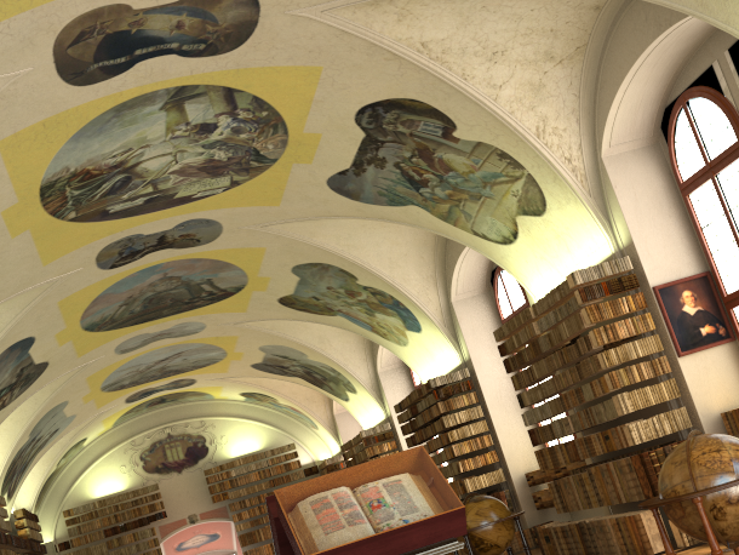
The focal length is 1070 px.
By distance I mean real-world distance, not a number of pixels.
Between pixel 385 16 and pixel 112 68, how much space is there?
3316 millimetres

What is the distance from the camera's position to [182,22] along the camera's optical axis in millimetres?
12342

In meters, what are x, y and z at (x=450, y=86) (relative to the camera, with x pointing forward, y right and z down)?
(14.27, 1.04, -2.48)

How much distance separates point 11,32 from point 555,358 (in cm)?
883

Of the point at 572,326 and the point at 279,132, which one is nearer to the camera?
the point at 572,326

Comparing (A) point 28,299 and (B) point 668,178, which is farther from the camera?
(A) point 28,299

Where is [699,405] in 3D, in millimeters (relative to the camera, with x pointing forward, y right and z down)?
(14353, 4327, 1689)

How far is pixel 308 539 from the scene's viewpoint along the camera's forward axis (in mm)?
7678

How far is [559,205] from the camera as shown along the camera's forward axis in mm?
15720

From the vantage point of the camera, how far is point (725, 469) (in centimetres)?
867

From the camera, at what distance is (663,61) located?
1396 centimetres

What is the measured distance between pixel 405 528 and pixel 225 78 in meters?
7.96

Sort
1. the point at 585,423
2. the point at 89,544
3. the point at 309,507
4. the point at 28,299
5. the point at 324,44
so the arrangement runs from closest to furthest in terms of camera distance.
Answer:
the point at 309,507, the point at 324,44, the point at 585,423, the point at 28,299, the point at 89,544

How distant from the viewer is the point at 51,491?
3683 cm

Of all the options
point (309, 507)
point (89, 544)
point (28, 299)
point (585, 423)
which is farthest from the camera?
point (89, 544)

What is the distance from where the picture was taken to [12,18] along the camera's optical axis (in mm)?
10786

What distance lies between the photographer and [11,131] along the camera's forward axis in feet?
42.5

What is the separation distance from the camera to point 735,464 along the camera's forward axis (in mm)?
8692

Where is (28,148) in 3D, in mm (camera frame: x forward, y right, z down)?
(13636, -4369, -1655)

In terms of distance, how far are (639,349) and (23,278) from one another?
33.0 ft

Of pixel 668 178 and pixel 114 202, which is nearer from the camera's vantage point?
pixel 668 178

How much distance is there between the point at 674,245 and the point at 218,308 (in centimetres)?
1344

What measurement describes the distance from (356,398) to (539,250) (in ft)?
49.9
